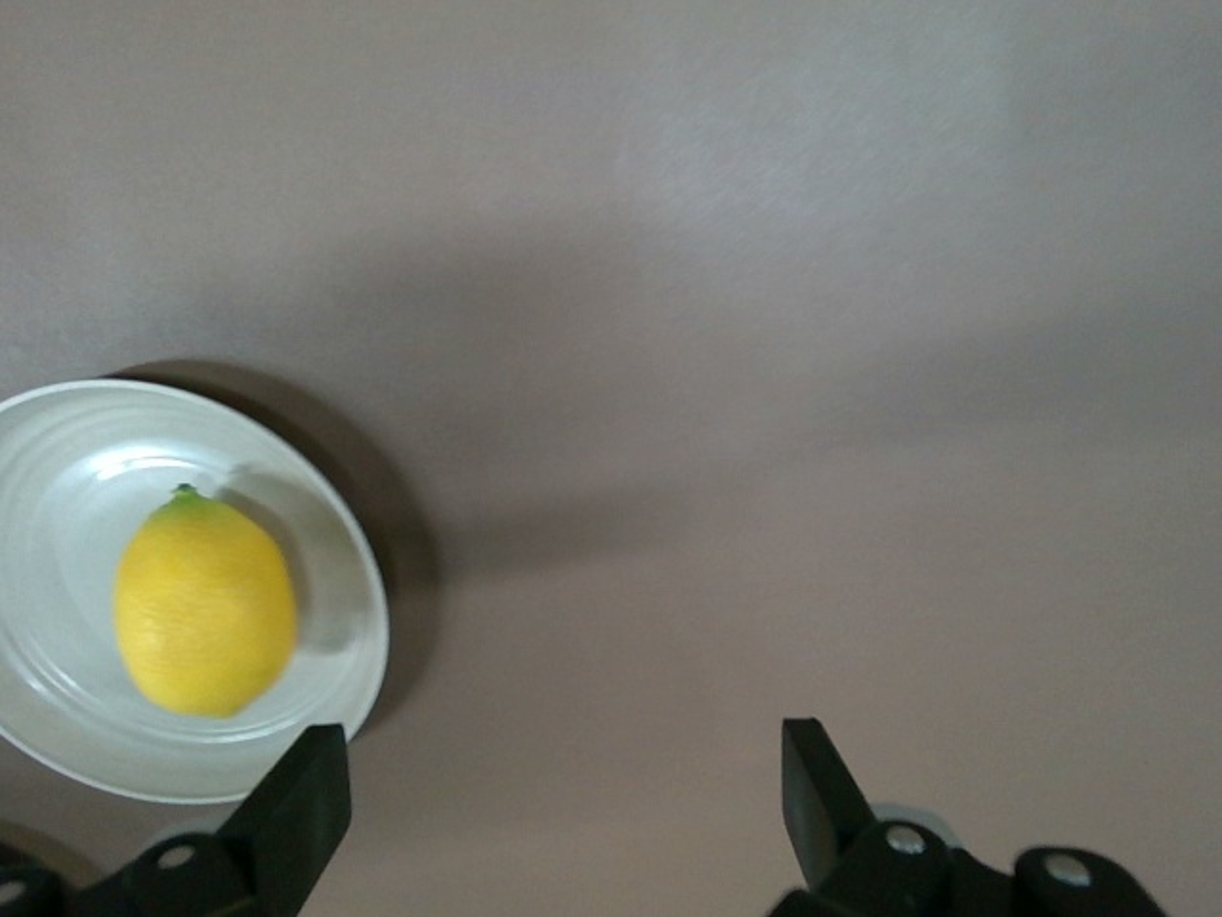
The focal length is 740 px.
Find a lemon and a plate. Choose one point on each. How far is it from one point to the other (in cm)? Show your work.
Lemon: pixel (205, 602), depth: about 26.7 cm
Plate: pixel (79, 459), depth: about 29.5 cm
Gap in the image plane: about 8.5 cm
Depth gap = 29.5 - 26.7 = 2.8 cm
Total distance = sqrt(gap in the image plane^2 + depth gap^2) = sqrt(8.5^2 + 2.8^2) = 8.9 cm
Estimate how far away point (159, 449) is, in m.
0.296
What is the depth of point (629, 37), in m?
0.260
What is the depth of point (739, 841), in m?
0.369
